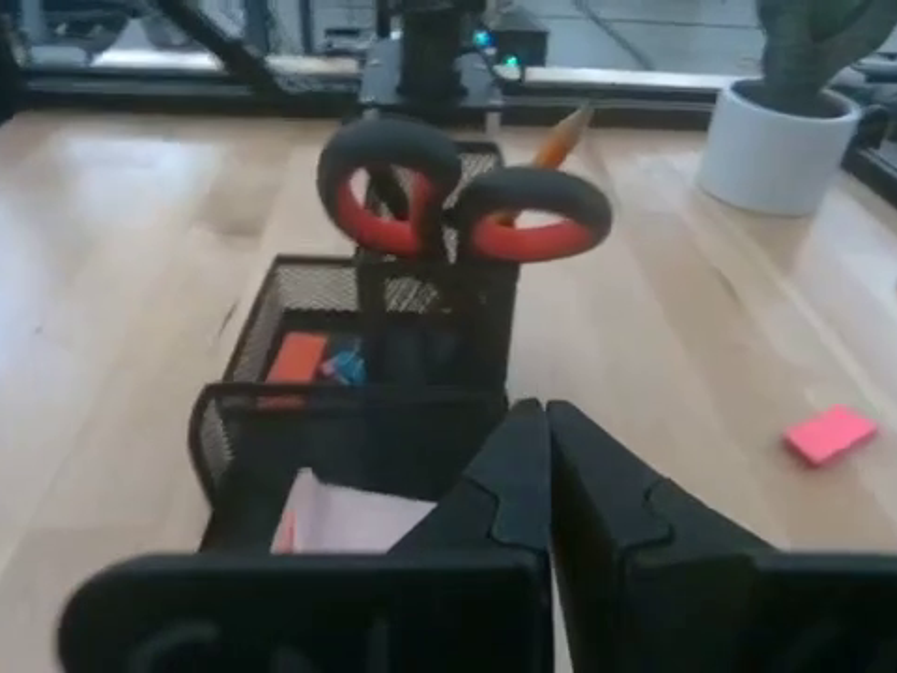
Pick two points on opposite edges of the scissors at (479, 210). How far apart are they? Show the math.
True size ≈ 7.3 cm
Opposite edges: (317, 164), (598, 244)
Size in the image = sqrt((598 - 317)^2 + (244 - 164)^2) = 292 px
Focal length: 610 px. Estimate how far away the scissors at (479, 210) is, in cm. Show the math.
Depth = focal length * true size / size in the image = 610 * 7.3 / 292 = 15.2 cm
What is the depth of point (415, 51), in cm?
52.3
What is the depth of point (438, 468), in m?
0.231
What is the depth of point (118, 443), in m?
0.247
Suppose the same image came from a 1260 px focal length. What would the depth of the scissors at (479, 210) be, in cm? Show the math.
Depth = focal length * true size / size in the image = 1260 * 7.3 / 292 = 31.5 cm
